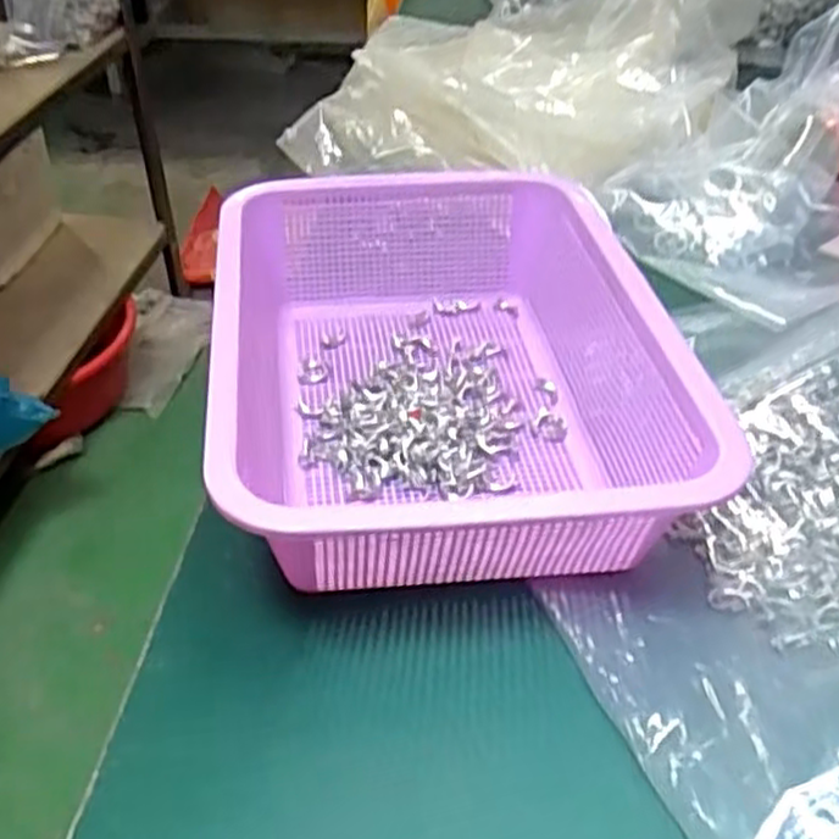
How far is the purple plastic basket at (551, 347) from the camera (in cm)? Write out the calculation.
Edge pixels: (202, 450), (751, 450)
True span ≈ 28.8 cm
Apparent span = 751 - 202 = 549 px
Focal length ≈ 890 px
Distance from the camera = focal length × true span / apparent span = 890 × 28.8 / 549 = 46.7 cm
